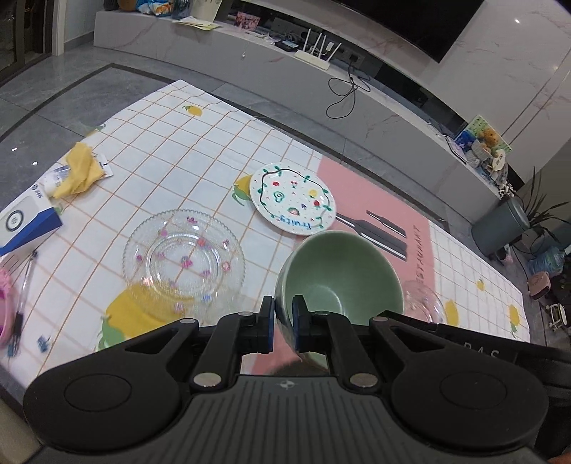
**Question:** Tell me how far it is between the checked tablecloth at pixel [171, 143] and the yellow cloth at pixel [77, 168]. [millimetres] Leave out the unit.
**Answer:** 171

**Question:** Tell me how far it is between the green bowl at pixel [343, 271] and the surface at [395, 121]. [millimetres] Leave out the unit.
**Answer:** 1368

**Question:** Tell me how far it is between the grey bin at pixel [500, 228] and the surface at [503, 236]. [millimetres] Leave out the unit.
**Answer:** 55

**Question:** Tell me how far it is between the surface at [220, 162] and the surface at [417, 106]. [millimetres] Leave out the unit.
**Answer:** 1520

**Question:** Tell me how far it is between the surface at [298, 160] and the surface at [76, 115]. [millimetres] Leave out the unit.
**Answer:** 1115

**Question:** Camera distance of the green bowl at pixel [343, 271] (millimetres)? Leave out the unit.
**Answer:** 198

